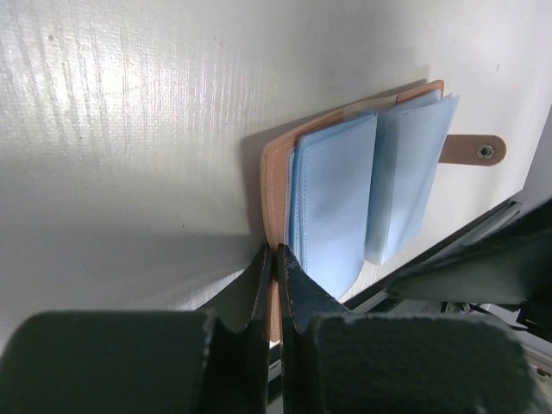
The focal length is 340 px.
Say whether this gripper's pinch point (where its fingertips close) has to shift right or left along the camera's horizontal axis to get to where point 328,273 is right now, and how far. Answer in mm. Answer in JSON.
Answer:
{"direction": "right", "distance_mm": 27}

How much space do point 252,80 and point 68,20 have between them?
0.184 ft

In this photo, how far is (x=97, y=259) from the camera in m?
0.096

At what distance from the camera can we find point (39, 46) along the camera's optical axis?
0.073 meters

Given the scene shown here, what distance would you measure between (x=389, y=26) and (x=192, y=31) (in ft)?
0.368

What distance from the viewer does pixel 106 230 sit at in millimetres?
96

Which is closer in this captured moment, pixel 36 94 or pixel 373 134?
pixel 36 94

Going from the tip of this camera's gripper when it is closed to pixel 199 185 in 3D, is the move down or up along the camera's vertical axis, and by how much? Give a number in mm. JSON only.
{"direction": "up", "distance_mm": 26}

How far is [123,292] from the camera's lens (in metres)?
0.106

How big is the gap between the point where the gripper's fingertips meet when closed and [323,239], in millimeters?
25

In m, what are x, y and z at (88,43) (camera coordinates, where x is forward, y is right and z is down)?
(0.079, -0.045, -0.040)

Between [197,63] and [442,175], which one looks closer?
[197,63]

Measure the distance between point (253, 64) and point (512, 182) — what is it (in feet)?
1.920

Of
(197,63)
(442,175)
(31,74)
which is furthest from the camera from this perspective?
(442,175)

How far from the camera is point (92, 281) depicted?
0.320 ft

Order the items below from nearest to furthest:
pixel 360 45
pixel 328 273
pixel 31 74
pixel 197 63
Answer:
1. pixel 31 74
2. pixel 197 63
3. pixel 360 45
4. pixel 328 273

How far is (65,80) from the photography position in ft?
0.256

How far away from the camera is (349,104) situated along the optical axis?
6.33 inches

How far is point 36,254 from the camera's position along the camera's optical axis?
8.5 cm

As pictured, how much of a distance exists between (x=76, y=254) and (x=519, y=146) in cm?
58.5

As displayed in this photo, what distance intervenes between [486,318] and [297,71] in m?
0.117

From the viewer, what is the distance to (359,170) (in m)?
0.163

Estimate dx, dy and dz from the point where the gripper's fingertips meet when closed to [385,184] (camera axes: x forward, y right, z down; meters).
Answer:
(0.031, 0.058, -0.032)

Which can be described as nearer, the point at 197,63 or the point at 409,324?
the point at 409,324

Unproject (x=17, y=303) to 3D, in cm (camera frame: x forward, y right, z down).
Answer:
(8.5, -6.7, 2.3)

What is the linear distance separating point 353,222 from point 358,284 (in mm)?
71

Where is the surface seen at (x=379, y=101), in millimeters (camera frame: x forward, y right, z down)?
(176, 52, -58)
